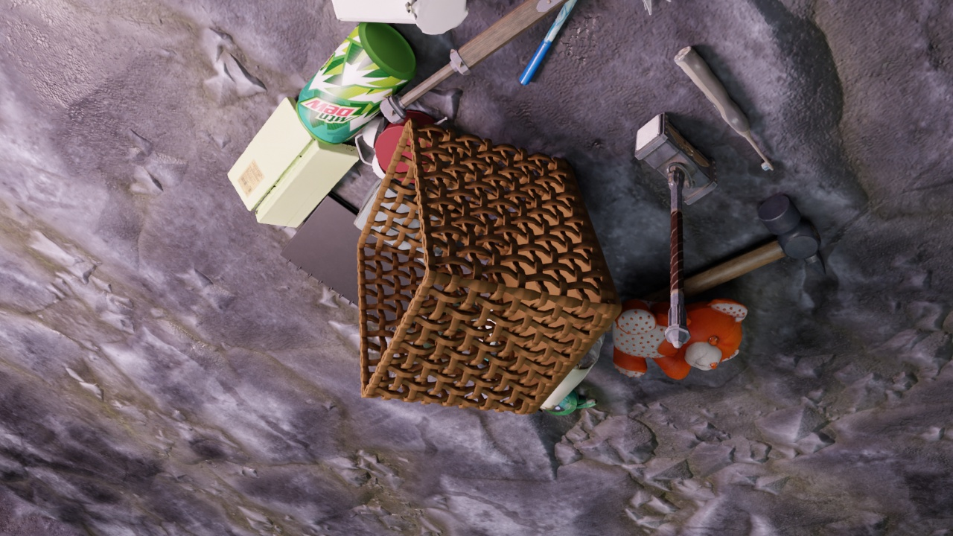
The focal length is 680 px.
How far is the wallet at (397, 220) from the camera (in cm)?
95.4
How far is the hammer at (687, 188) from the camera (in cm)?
70.0
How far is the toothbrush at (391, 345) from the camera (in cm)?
104.2
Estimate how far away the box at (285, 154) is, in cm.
93.6
